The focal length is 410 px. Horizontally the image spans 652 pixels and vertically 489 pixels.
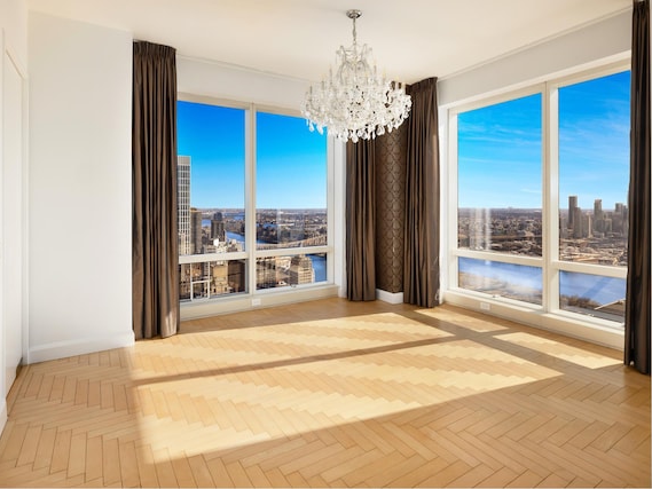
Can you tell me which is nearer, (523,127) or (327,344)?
(327,344)

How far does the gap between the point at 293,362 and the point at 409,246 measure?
109 inches

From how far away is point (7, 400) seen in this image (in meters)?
2.79

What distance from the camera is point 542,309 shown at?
4781 millimetres

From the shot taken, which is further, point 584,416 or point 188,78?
point 188,78

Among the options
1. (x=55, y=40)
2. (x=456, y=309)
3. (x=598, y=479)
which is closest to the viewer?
(x=598, y=479)

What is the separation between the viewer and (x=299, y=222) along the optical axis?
19.4 ft

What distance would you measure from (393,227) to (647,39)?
3251 millimetres

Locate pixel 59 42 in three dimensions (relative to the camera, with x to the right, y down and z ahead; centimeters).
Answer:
(-236, -178, 355)

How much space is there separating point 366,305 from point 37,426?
4028mm

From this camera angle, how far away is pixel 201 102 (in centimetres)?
492

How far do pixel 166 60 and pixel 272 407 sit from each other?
3.59 meters

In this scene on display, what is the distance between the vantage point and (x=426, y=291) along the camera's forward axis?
219 inches

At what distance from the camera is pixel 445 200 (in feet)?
18.9

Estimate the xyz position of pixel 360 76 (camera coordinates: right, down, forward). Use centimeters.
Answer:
(28, -141, 346)

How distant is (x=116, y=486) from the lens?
1939 millimetres

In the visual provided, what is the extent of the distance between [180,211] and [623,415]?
446cm

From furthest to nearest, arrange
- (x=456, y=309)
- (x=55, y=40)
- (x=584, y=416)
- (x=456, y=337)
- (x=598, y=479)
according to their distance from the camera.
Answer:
(x=456, y=309) → (x=456, y=337) → (x=55, y=40) → (x=584, y=416) → (x=598, y=479)

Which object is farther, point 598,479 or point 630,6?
point 630,6

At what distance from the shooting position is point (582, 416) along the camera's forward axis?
2738 mm

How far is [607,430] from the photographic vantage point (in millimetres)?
2574

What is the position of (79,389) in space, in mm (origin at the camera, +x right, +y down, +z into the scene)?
(-1829, 1079, 2988)

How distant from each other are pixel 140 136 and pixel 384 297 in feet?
12.5
